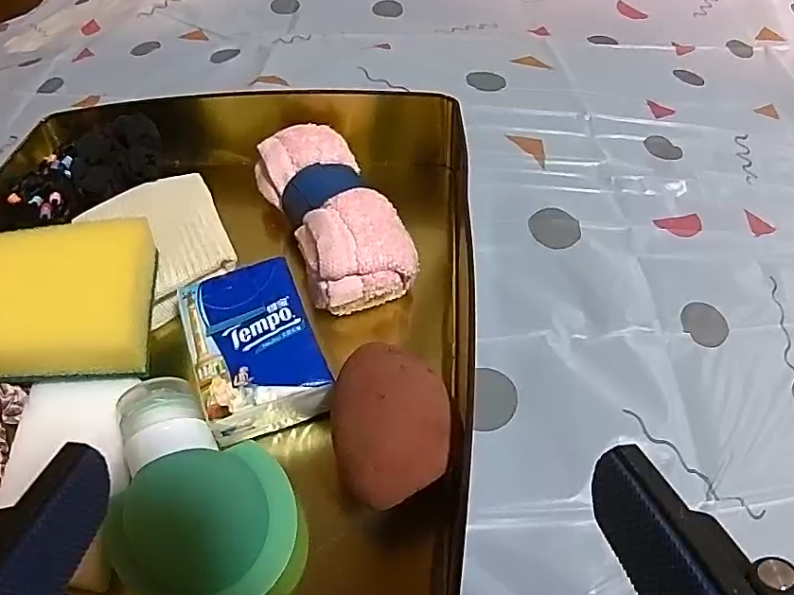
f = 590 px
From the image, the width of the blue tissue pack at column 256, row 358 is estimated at five centimetres.
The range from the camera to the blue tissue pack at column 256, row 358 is twenty-three centimetres.
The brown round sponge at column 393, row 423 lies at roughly nineteen centimetres from the camera.
